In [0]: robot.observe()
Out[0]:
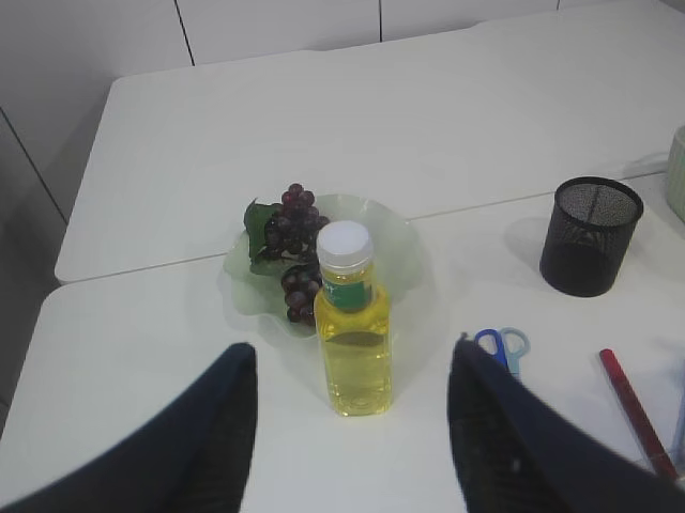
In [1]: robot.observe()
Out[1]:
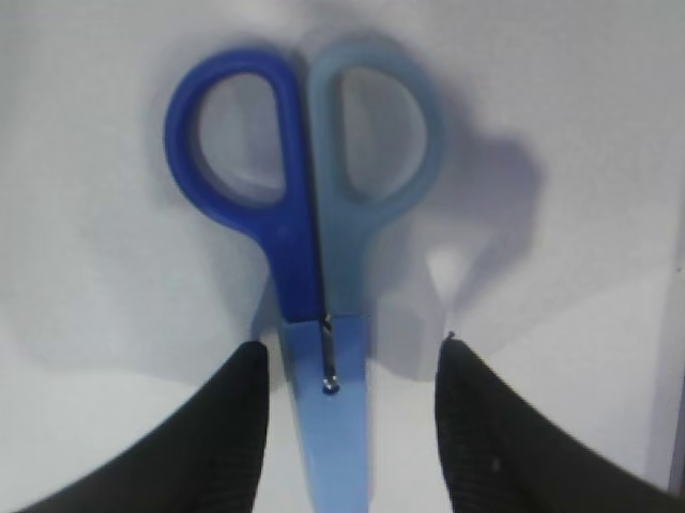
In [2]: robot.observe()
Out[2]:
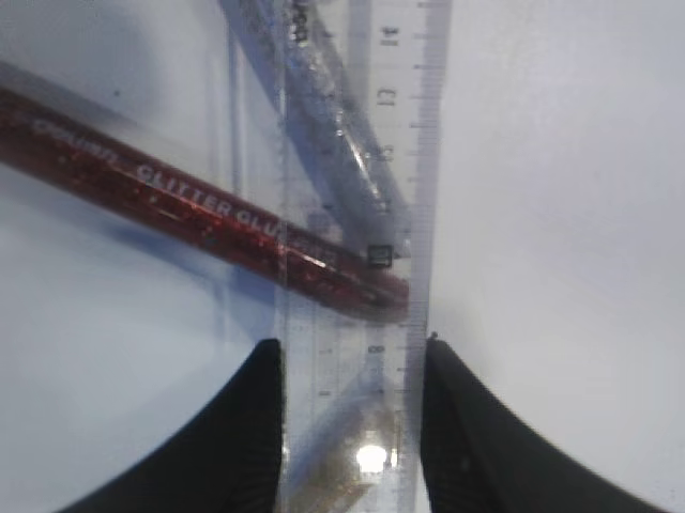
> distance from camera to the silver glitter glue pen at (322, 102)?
10.3 centimetres.
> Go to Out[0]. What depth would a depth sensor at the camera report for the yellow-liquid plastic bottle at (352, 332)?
40.8 centimetres.
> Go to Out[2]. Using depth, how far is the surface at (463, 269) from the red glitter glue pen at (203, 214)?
6.4 centimetres.
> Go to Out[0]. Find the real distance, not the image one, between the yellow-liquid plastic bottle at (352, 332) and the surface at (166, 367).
24.6 centimetres.
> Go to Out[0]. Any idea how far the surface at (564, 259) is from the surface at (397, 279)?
17.7 centimetres.
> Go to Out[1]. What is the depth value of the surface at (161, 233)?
10.7 centimetres.
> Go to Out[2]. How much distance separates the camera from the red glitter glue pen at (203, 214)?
11.0 centimetres.
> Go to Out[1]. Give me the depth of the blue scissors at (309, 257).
10.5 centimetres.
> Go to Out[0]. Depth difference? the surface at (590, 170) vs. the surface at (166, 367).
18.3 centimetres.
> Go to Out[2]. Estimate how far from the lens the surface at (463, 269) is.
13.1 centimetres.
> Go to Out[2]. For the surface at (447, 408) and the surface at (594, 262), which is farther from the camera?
The surface at (594, 262).
